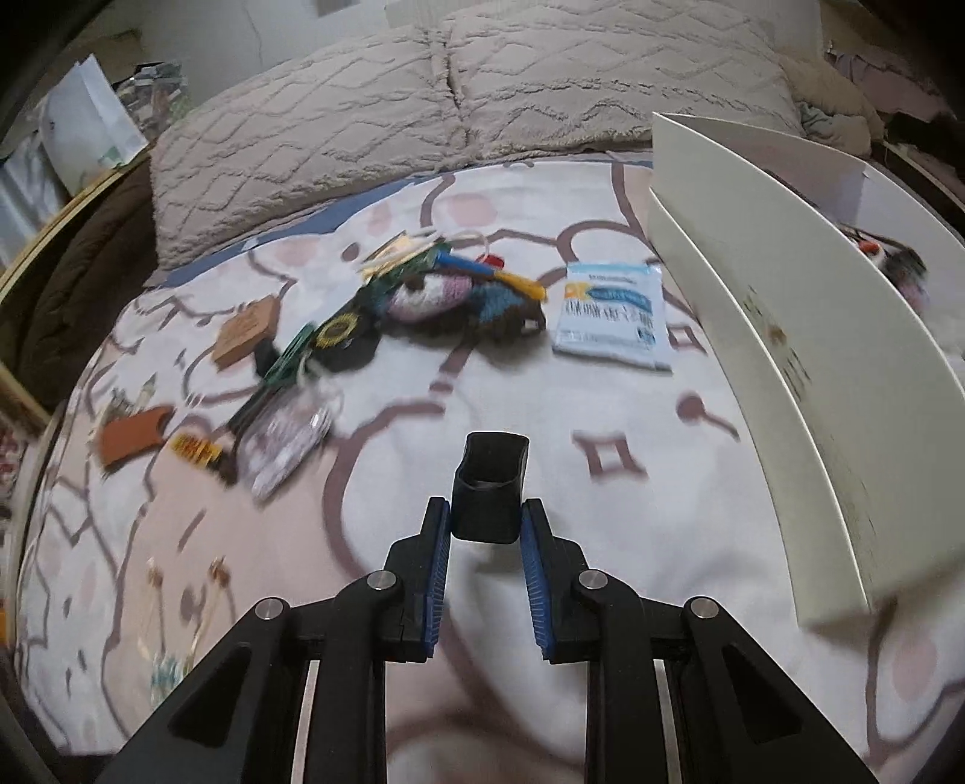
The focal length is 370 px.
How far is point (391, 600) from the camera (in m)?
0.07
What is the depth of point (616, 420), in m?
0.17
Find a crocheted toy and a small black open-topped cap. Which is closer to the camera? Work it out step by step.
Crocheted toy: at (459, 300), depth: about 19.3 cm
Small black open-topped cap: at (491, 481), depth: about 11.2 cm
Depths: 11.2 < 19.3
Answer: small black open-topped cap
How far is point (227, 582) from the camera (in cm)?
15.8
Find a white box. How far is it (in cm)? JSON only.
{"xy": [784, 338], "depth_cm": 12.2}
